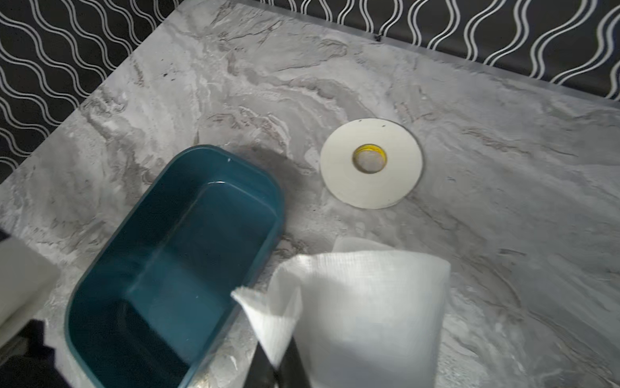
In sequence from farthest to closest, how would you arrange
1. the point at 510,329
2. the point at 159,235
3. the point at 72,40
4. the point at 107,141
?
the point at 72,40
the point at 107,141
the point at 159,235
the point at 510,329

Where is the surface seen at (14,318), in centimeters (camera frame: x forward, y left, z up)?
(7.7, 9.7, -3.8)

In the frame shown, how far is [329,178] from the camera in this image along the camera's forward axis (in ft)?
1.14

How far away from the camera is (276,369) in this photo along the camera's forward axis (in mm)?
74

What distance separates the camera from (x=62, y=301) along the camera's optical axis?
320mm

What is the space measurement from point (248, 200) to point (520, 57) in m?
0.41

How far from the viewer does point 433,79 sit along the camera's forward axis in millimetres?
401

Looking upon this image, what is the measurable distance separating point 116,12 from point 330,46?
464mm

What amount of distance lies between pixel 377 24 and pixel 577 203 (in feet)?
1.17

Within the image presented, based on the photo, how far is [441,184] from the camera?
0.34 m

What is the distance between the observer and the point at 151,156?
1.318ft

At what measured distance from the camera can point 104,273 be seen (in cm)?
27.9

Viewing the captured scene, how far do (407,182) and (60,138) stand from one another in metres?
0.59

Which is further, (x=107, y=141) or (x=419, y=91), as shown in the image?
(x=107, y=141)

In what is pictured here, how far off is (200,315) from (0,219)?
0.40m

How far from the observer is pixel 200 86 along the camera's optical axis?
452 mm

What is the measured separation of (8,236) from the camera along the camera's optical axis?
79 millimetres

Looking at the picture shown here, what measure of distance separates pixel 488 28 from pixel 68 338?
1.981 feet

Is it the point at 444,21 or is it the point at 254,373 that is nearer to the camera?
the point at 254,373

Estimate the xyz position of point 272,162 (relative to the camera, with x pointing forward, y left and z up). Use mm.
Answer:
(374, 56, 41)

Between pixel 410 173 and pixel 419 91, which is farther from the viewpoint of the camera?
pixel 419 91

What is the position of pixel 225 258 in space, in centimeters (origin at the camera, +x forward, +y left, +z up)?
(32.2, 10.8, -7.4)

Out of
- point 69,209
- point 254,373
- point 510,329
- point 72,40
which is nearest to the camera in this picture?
point 254,373
